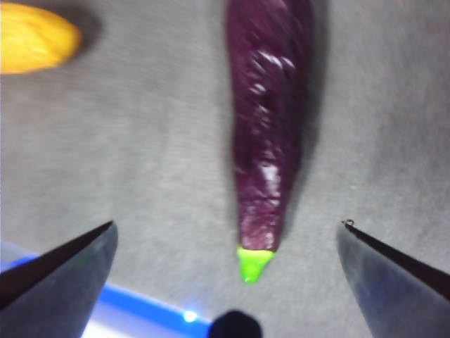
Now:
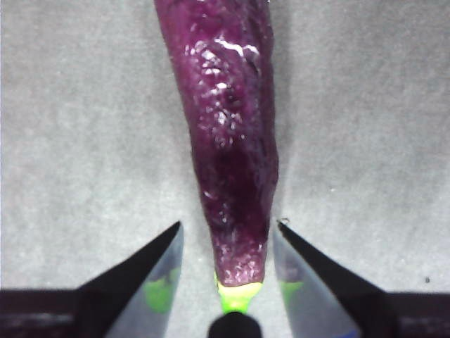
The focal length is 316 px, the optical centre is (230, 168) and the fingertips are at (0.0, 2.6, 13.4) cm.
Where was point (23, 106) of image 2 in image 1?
[116, 92]
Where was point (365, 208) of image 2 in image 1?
[381, 206]
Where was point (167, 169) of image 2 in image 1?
[215, 153]
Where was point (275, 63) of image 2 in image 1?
[313, 76]
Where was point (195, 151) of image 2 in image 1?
[235, 136]
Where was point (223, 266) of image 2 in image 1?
[242, 231]
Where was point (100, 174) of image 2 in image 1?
[164, 150]
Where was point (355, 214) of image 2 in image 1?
[371, 210]
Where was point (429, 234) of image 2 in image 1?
[438, 238]
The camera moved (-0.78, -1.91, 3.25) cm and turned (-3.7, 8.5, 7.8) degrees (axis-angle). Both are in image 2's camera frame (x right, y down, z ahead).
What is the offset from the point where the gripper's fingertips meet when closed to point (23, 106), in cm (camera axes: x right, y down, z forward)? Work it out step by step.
Same point in image 1: (116, 92)
Lens distortion: small
Corrected for the turn = (116, 92) rotated by (3.7, -8.5, -7.8) degrees = (45, 85)
Parallax in x = 45 - 23 = 22 px
Pixels from centre = 45 - 230 = -185 px
Depth = (focal length · move right - pixels from centre · move ahead) / parallax = (316 · (-0.78) - (-185) · 3.25) / 22 = (-246.48 - (-601.25)) / 22 = 354.77 / 22 = 16.1 cm
Right of the camera = (x - centre x) · depth / focal length = (23 - 230) · 16.1 / 316 = -10.5 cm
Down from the camera = (y - centre y) · depth / focal length = (106 - 168) · 16.1 / 316 = -3.2 cm
Offset = (right, down, depth) - fingertips = (-10.5, -3.2, 16.1) - (0.0, 2.6, 13.4) = (-10.5, -5.8, 2.7) cm
Between the fingers? no
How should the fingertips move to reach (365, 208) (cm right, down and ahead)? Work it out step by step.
Same point in image 1: (381, 206)
Lens distortion: small
Corrected for the turn = (381, 206) rotated by (3.7, -8.5, -7.8) degrees = (329, 167)
Parallax in y = 167 - 208 = -41 px
Pixels from centre = 167 - 168 = -1 px
Depth = (focal length · move down - pixels from centre · move ahead) / parallax = (316 · (-1.91) - (-1) · 3.25) / (-41) = (-603.56 - (-3.25)) / (-41) = -600.31 / (-41) = 14.6 cm
Right of the camera = (x - centre x) · depth / focal length = (365 - 230) · 14.6 / 316 = 6.2 cm
Down from the camera = (y - centre y) · depth / focal length = (208 - 168) · 14.6 / 316 = 1.8 cm
Offset = (right, down, depth) - fingertips = (6.2, 1.8, 14.6) - (0.0, 2.6, 13.4) = (6.2, -0.8, 1.2) cm
Between the fingers? no
